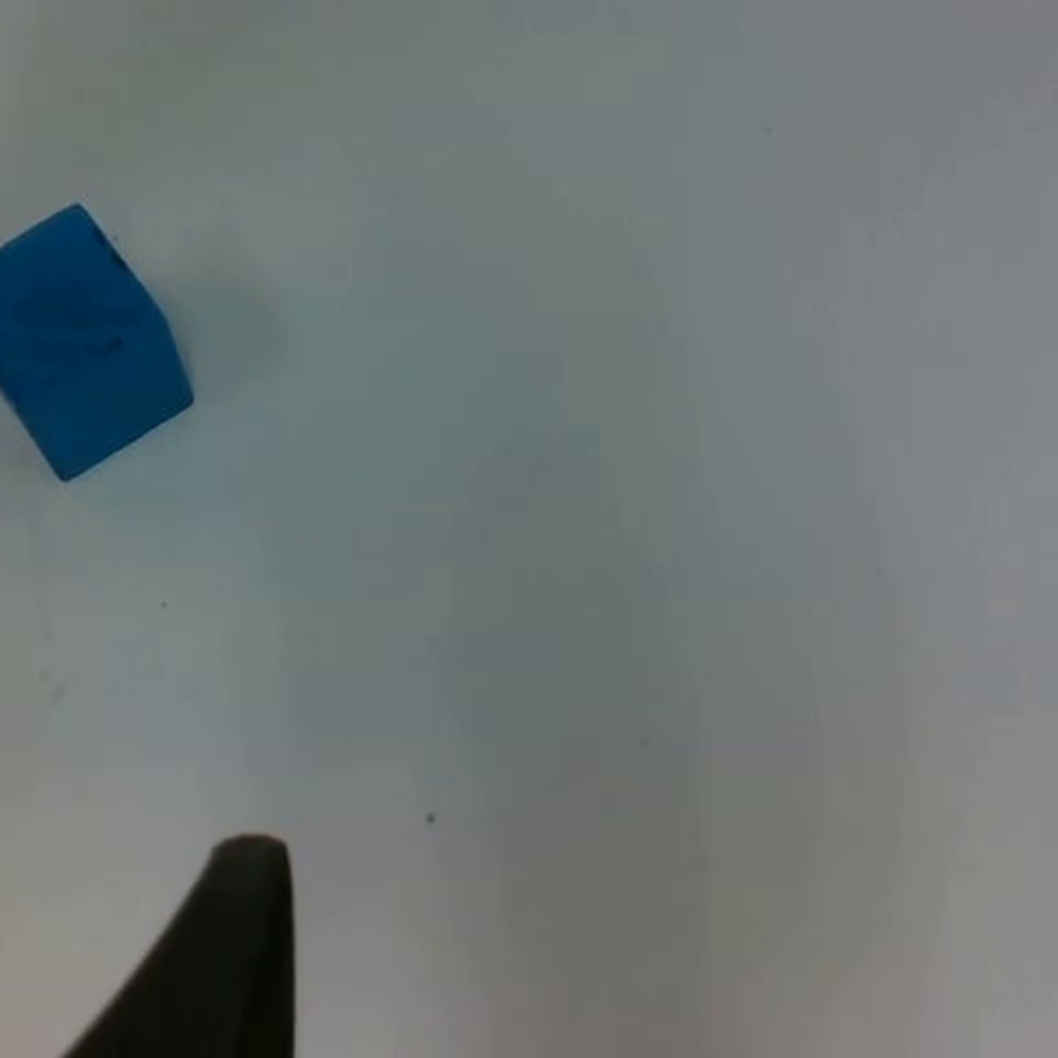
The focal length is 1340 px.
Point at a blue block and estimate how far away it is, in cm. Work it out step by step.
Pixel: (67, 329)
Edges: (9, 243), (138, 437)
Apparent size = sqrt((138 - 9)^2 + (437 - 243)^2) = 233 px
Physical size ≈ 6.8 cm
Distance = focal length * physical size / apparent size = 1340 * 6.8 / 233 = 39.1 cm
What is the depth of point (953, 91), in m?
0.46
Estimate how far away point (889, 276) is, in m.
0.43
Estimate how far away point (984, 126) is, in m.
0.46
